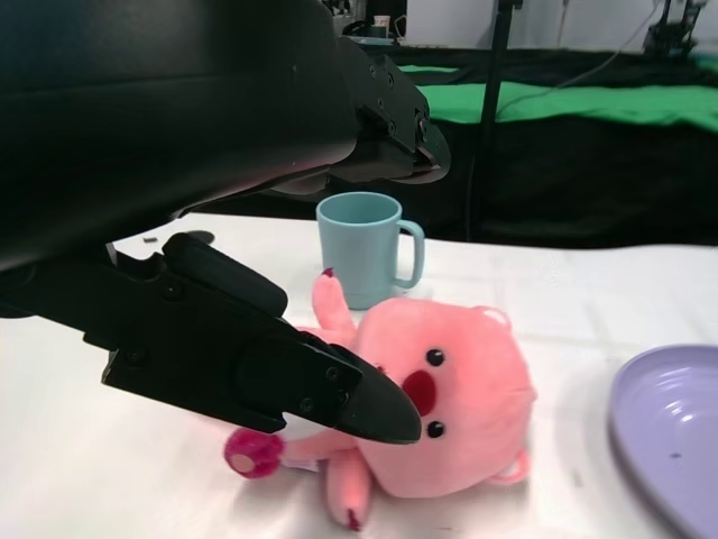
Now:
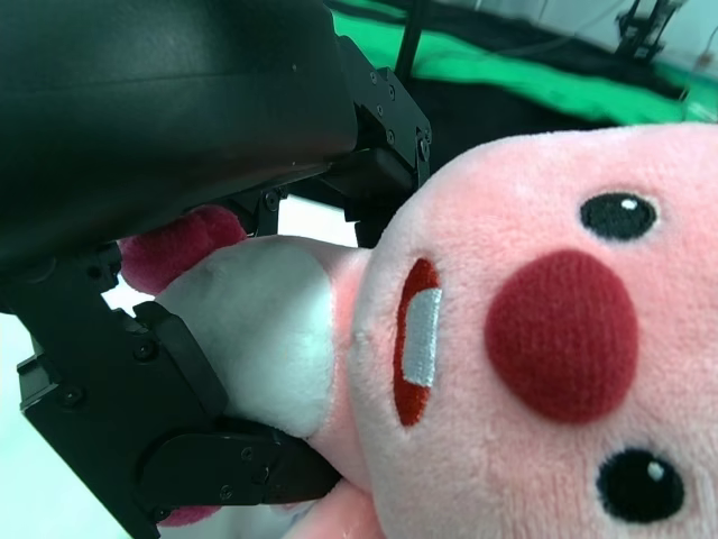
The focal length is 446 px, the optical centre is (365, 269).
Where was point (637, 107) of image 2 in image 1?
[705, 104]
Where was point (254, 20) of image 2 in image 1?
on the gripper
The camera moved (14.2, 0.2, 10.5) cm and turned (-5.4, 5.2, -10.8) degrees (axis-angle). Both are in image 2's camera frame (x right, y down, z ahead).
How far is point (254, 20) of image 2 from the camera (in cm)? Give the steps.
Same point in image 1: it moves with the camera, so can't triangulate
Depth by eye: about 6.7 cm
